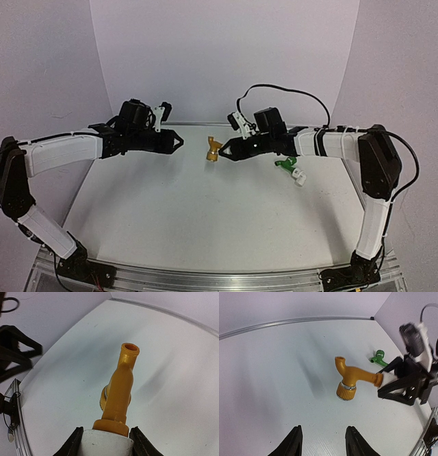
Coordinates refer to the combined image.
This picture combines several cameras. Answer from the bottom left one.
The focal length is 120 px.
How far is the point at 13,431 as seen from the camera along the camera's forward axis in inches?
14.78

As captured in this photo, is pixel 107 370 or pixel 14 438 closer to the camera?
pixel 107 370

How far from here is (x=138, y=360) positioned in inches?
11.68

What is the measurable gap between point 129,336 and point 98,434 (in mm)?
328

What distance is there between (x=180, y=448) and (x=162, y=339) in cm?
27.3

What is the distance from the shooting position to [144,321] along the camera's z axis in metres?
0.351

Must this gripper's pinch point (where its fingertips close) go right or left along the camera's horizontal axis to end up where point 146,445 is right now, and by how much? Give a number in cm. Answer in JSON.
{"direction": "right", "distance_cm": 2.4}

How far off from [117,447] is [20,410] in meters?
0.560

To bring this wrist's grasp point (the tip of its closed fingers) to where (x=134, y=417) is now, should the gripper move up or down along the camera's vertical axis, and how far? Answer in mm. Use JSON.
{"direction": "down", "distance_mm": 41}

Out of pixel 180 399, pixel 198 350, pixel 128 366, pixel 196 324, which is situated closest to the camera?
pixel 128 366

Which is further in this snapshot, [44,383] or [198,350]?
[44,383]

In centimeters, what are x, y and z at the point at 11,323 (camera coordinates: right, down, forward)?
(-43.7, -23.4, 38.2)

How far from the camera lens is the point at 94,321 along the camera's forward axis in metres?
0.472

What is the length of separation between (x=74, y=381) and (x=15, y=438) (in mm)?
391

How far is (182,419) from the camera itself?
0.629 ft

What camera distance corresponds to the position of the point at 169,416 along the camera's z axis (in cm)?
20.6

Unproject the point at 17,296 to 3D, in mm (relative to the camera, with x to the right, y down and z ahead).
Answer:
(-394, -340, 333)

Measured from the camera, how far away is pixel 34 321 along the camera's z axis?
453mm

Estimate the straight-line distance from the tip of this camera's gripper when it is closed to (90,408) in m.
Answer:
0.206

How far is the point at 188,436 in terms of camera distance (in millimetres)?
169

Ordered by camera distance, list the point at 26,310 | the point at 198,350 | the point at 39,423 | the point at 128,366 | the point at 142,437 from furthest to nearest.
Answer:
the point at 26,310 > the point at 39,423 > the point at 198,350 > the point at 128,366 > the point at 142,437

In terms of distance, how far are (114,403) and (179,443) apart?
0.629ft

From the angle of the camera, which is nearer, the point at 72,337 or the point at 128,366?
the point at 128,366

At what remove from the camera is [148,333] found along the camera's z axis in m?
0.321

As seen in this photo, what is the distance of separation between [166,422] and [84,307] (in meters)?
0.642

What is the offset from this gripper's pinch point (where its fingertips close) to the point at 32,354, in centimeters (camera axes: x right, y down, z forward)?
(-11.3, -8.0, 5.7)

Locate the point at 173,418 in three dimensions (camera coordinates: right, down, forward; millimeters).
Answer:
(133, 89, 201)
